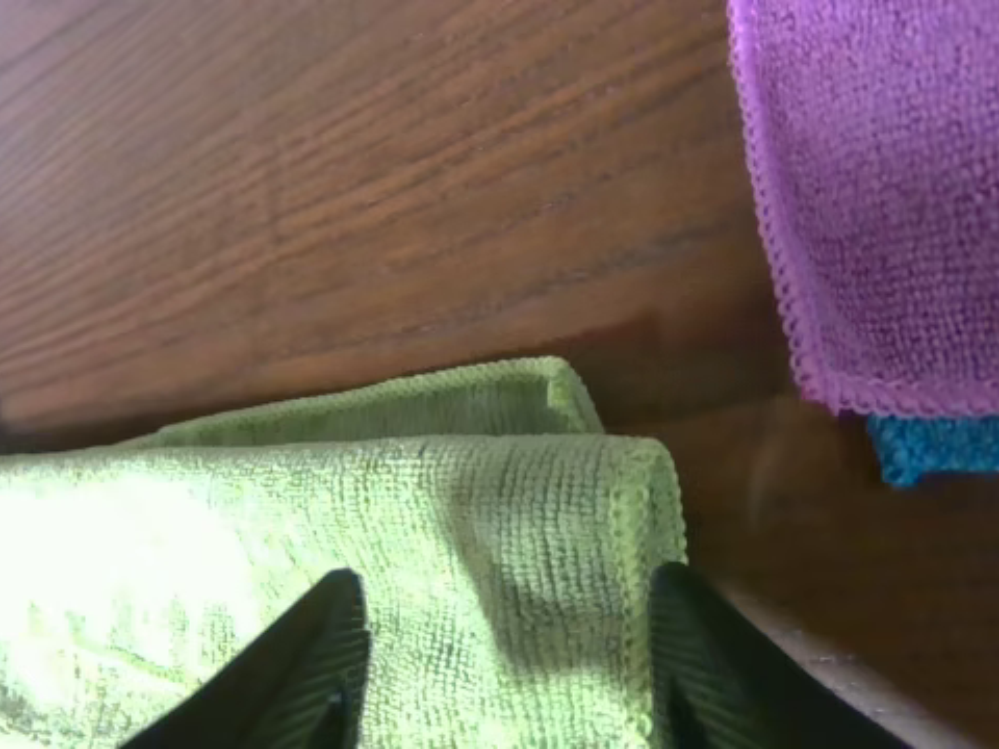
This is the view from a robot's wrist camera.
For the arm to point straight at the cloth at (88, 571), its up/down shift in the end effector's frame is 2.1 in down.
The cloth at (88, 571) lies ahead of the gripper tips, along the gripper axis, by 2.8 in.
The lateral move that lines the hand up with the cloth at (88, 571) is 4.4 in to the left.
